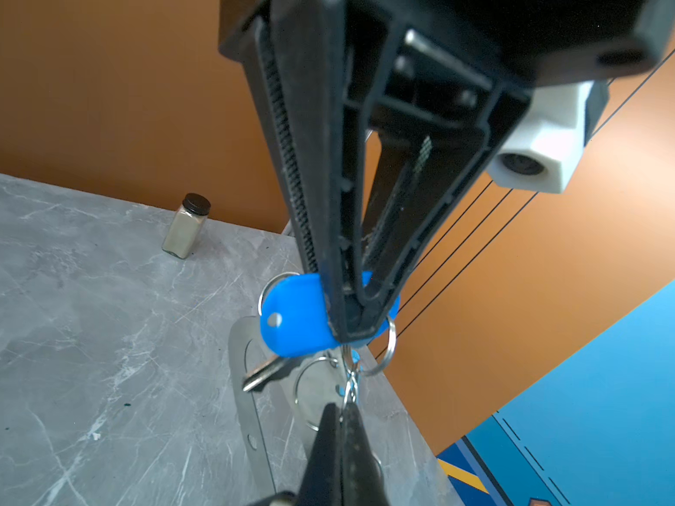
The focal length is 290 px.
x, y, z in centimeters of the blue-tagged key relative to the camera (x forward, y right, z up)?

(8.1, -1.2, -2.1)

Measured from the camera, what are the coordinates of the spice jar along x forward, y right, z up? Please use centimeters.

(49.2, -24.9, 6.2)

